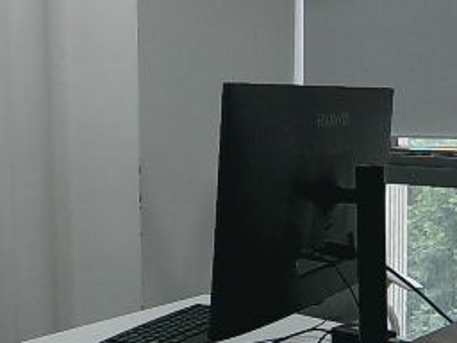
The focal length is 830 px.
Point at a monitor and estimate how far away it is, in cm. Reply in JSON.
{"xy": [300, 220], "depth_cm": 114.0}
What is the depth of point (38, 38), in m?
2.52
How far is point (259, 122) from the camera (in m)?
1.04
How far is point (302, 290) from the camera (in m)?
1.17
